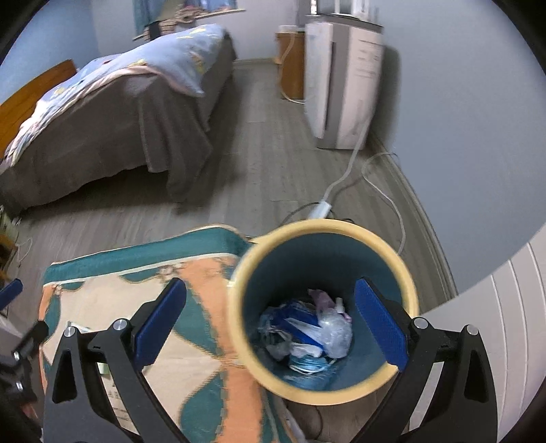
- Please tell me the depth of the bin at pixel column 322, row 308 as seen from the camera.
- ~429 mm.
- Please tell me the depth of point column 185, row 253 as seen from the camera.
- ~316 mm.
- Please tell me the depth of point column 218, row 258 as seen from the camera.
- ~316 mm.
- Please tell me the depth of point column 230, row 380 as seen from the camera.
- ~204 mm.
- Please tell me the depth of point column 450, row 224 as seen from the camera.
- ~434 mm.
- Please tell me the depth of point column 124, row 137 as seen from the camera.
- ~540 mm.
